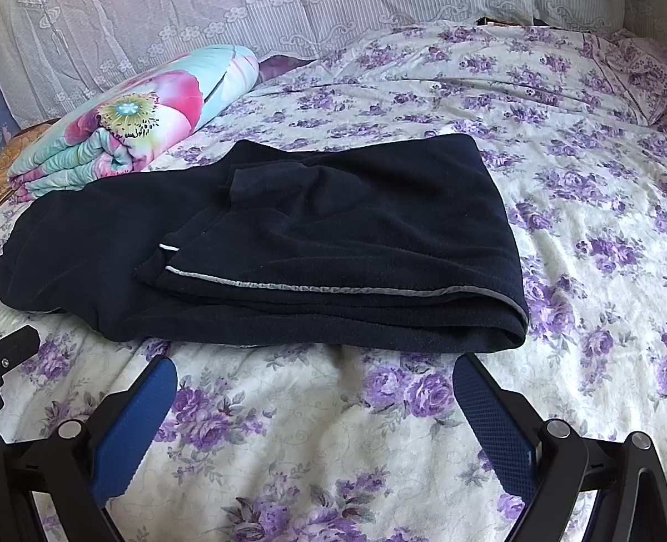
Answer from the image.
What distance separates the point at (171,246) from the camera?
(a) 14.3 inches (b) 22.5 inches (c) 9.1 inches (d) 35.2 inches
c

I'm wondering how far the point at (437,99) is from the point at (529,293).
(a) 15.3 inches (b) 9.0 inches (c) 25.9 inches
a

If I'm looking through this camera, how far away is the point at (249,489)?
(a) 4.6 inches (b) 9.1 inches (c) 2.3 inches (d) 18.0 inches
a

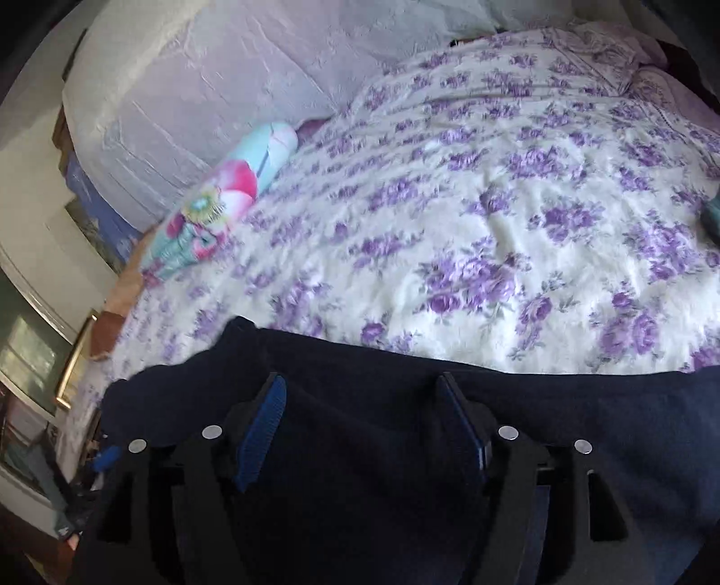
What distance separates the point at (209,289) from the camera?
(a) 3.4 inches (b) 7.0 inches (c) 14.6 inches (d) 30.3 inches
c

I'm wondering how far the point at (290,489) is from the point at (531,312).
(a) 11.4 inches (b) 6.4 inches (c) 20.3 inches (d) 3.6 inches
b

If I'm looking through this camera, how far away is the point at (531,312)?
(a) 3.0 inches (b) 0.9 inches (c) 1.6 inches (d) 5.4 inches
d

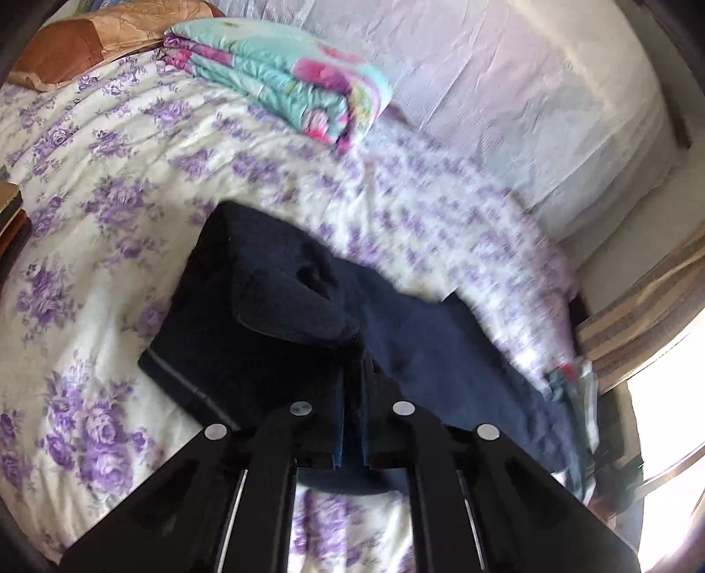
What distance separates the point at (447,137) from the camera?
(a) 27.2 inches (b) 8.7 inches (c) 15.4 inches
a

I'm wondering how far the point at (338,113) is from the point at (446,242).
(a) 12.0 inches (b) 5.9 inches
a

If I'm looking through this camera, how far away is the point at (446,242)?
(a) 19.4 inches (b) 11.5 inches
a

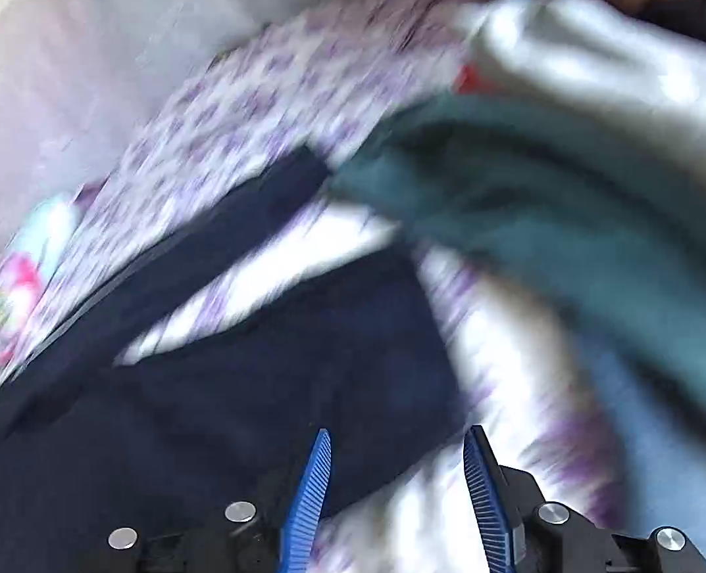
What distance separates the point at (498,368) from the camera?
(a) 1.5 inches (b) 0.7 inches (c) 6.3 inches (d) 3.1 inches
c

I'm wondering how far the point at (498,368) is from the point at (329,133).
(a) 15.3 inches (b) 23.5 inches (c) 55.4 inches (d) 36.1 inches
a

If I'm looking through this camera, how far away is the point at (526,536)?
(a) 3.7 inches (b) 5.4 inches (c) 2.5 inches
c

